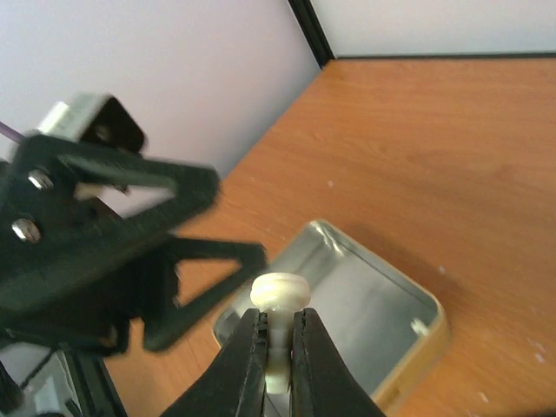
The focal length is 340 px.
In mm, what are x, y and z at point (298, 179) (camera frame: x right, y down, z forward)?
(34, -45, 552)

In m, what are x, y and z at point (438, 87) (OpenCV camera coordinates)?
(0.249, -0.186, 0.523)

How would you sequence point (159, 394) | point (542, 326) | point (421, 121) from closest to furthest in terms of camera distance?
point (542, 326)
point (159, 394)
point (421, 121)

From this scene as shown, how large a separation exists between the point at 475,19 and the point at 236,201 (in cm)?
47.1

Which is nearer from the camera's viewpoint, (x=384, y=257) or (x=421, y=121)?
(x=384, y=257)

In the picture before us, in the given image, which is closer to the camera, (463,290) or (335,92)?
(463,290)

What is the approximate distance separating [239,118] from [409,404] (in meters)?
0.57

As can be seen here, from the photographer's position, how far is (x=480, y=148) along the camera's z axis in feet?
1.38

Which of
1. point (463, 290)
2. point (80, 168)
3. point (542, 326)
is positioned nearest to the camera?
point (80, 168)

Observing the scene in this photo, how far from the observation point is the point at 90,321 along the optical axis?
0.14 m

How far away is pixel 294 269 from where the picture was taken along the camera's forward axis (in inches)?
16.79

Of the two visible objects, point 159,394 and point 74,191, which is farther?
point 159,394

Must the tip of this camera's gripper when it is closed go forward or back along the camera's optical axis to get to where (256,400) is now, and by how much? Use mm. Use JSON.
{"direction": "back", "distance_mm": 44}

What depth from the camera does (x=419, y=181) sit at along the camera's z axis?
0.44 meters

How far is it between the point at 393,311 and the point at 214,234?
321mm

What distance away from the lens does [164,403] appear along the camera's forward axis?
418 millimetres

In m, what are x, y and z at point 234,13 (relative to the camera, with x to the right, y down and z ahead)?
(-0.081, -0.361, 0.629)

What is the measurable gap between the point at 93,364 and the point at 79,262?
0.52m

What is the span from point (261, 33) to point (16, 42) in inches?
16.17

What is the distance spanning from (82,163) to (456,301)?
33.8 cm

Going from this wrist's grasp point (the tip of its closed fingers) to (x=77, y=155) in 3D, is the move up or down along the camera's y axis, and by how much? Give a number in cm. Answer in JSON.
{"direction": "up", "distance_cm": 5.2}

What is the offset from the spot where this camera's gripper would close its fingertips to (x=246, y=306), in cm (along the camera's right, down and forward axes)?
(-3.9, 8.7, 31.3)

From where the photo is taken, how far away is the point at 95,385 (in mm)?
494

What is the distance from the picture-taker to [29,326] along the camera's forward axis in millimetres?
120

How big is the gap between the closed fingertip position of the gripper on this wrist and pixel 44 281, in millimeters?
76

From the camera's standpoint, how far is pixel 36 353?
58.5cm

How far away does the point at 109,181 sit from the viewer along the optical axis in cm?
13.4
